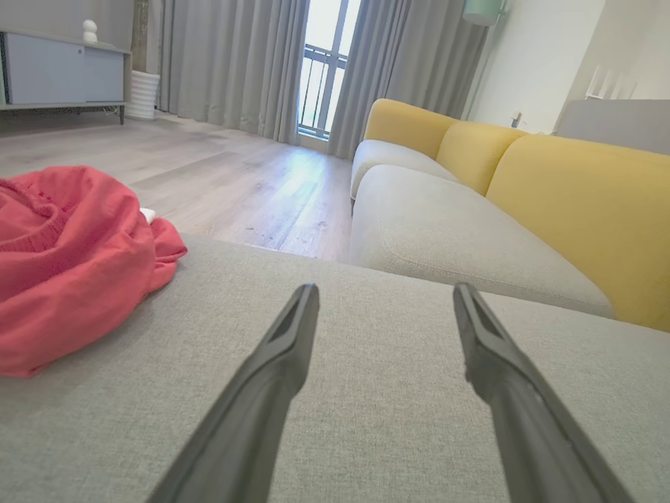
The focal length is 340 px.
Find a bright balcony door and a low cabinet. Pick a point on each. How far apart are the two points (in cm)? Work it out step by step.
Bright balcony door: at (321, 70), depth ≈ 344.7 cm
Low cabinet: at (42, 70), depth ≈ 164.0 cm
Difference across the image ≈ 149.4 cm
Depth difference = 344.7 - 164.0 = 180.7 cm
Straight-line distance = √(difference across the image² + depth difference²) = √(149.4² + 180.7²) = 234.5 cm
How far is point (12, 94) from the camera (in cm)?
151.2
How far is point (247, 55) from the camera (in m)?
3.212
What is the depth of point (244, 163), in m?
2.331
